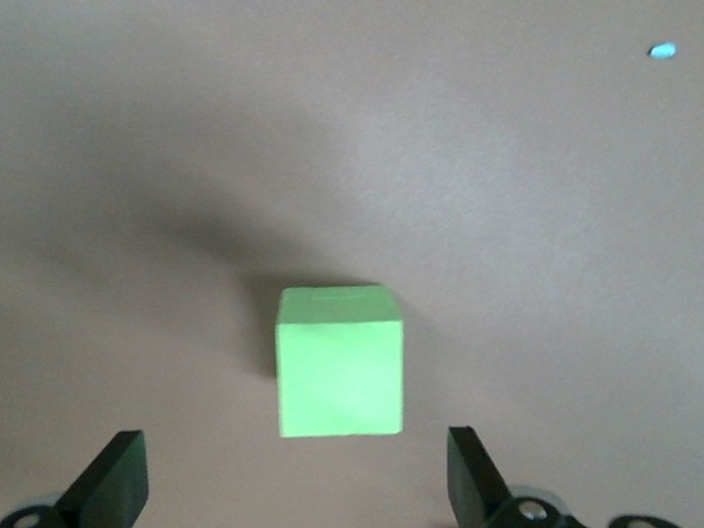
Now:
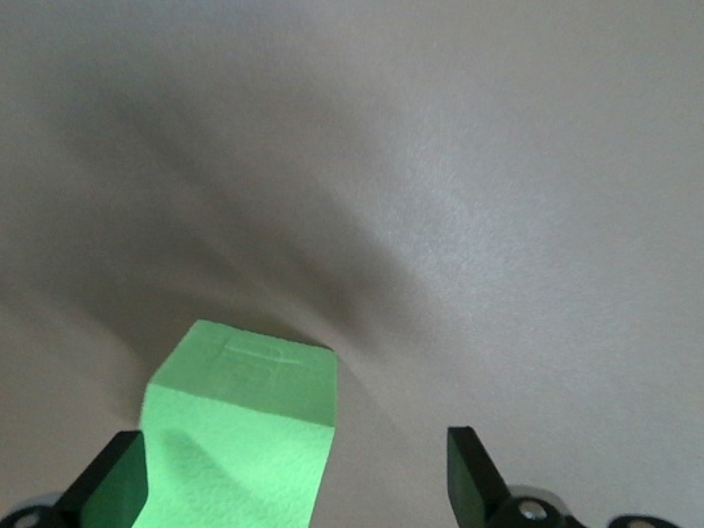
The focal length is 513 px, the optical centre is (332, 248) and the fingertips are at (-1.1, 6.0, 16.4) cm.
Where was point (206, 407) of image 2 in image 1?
[317, 329]
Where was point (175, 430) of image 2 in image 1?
[304, 346]
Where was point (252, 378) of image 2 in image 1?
[338, 308]
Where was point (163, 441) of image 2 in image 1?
[298, 355]
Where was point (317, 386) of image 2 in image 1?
[380, 304]
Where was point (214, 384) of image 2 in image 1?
[317, 316]
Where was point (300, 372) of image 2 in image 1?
[366, 300]
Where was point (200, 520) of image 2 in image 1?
[330, 406]
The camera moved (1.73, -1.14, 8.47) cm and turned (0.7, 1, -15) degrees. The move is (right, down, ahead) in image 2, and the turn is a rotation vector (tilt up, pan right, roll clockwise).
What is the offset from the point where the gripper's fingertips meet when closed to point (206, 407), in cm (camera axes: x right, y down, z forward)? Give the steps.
In image 1: (317, 329)
Lens distortion: small
With the camera's turn undone = (317, 329) rotated by (-0.7, -1, 15) degrees = (287, 328)
Disparity in x = 287 - 206 = 81 px
Pixels from centre = 287 - 332 = -45 px
Depth = (focal length * move right - pixels from centre * move ahead) / disparity = (513 * 1.73 - (-45) * 8.47) / 81 = (887.49 - (-381.15)) / 81 = 1268.64 / 81 = 15.7 cm
Right of the camera = (x - centre x) * depth / focal length = (206 - 332) * 15.7 / 513 = -3.9 cm
Down from the camera = (y - centre y) * depth / focal length = (407 - 248) * 15.7 / 513 = 4.9 cm
Offset = (right, down, depth) - fingertips = (-3.9, 4.9, 15.7) - (-1.1, 6.0, 16.4) = (-2.8, -1.1, -0.7) cm
If I closed now, would that point be between the fingertips? maybe
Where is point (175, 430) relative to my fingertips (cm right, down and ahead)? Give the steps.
In image 1: (304, 346)
Lens distortion: small
With the camera's turn undone = (304, 346) rotated by (-0.7, -1, 15) degrees = (270, 341)
Disparity in x = 270 - 175 = 95 px
Pixels from centre = 270 - 332 = -62 px
Depth = (focal length * move right - pixels from centre * move ahead) / disparity = (513 * 1.73 - (-62) * 8.47) / 95 = (887.49 - (-525.14)) / 95 = 1412.63 / 95 = 14.9 cm
Right of the camera = (x - centre x) * depth / focal length = (175 - 332) * 14.9 / 513 = -4.6 cm
Down from the camera = (y - centre y) * depth / focal length = (430 - 248) * 14.9 / 513 = 5.3 cm
Offset = (right, down, depth) - fingertips = (-4.6, 5.3, 14.9) - (-1.1, 6.0, 16.4) = (-3.5, -0.7, -1.5) cm
If I closed now, would that point be between the fingertips? maybe
